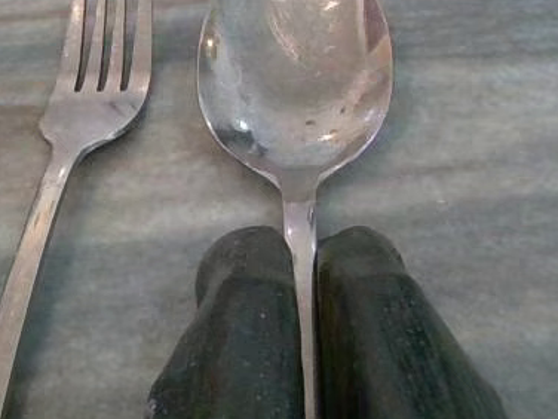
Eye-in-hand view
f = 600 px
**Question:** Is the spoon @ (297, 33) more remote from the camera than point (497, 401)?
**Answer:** Yes.

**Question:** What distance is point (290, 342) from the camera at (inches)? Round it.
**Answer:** 3 inches.

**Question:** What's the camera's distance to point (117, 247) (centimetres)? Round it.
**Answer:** 11 centimetres.

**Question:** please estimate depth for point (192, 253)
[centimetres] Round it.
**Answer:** 11 centimetres.

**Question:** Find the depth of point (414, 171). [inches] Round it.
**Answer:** 5 inches.

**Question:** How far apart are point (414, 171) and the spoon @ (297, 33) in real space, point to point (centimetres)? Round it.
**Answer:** 4 centimetres.

